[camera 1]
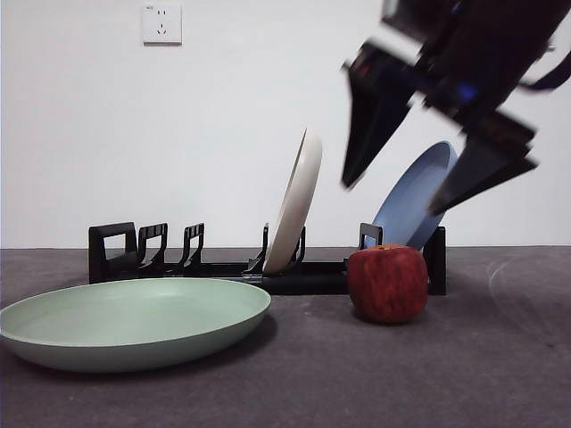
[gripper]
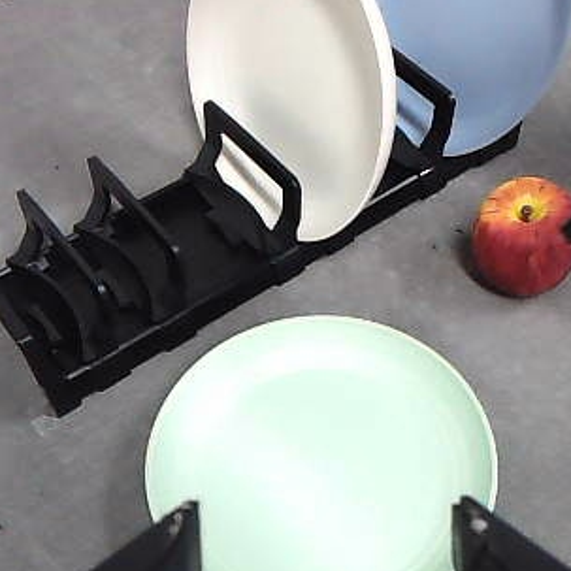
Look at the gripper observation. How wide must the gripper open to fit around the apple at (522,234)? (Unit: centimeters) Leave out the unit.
6.2

